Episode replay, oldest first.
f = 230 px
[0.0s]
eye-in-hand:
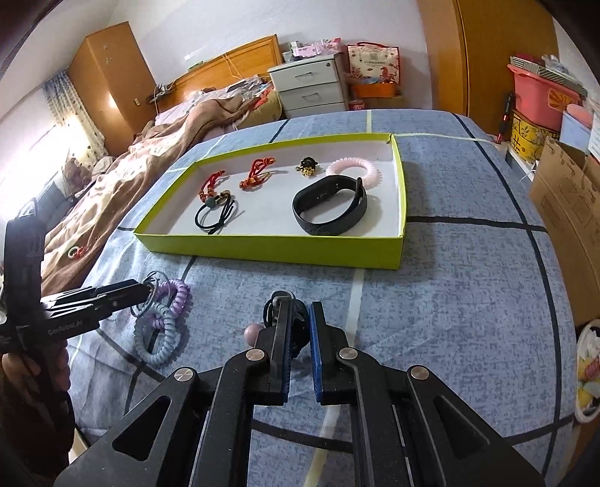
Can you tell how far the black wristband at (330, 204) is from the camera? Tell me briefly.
I'd say 20.2 cm.

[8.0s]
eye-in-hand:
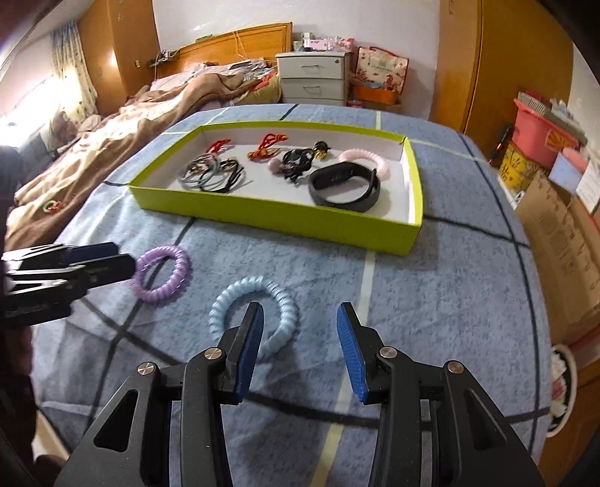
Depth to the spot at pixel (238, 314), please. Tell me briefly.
13.7 cm, roughly.

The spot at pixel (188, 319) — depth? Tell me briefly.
About 13.5 cm from the camera.

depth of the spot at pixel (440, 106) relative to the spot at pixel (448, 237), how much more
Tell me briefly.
Something like 83.3 cm.

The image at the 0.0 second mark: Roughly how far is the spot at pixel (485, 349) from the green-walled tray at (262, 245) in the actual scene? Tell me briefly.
They're about 16.2 cm apart.

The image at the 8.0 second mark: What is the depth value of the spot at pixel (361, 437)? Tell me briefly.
Approximately 8.6 cm.

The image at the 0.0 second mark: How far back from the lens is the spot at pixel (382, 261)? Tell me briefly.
It's 14.1 cm away.

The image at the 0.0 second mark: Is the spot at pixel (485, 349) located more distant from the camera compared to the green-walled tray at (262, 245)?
no

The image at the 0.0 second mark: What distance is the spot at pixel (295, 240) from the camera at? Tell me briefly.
The depth is 14.6 cm.

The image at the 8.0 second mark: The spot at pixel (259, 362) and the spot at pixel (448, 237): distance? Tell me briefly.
Around 17.0 cm.

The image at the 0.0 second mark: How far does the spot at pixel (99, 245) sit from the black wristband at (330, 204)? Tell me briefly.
62.9 cm

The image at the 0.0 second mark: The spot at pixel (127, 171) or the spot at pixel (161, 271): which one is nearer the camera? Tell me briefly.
The spot at pixel (161, 271) is nearer.

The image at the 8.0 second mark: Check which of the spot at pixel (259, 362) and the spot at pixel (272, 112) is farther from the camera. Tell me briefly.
The spot at pixel (272, 112) sits farther back.

